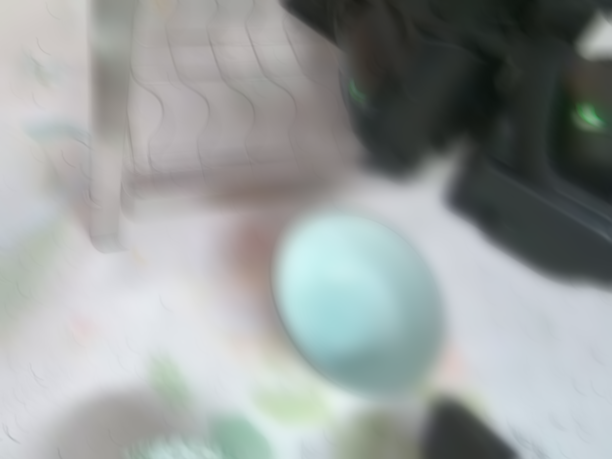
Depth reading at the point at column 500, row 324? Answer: 17.3 inches
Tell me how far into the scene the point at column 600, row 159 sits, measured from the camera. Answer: 7.2 inches
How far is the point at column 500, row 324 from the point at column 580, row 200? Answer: 10.5 inches
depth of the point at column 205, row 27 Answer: 16.5 inches
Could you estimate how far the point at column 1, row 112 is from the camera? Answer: 14.0 inches
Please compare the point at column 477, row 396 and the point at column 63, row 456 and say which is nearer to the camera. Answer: the point at column 63, row 456
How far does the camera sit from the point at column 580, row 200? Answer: 7.4 inches
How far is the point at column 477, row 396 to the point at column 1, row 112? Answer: 16.5 inches
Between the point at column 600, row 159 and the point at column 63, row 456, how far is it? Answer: 11.7 inches
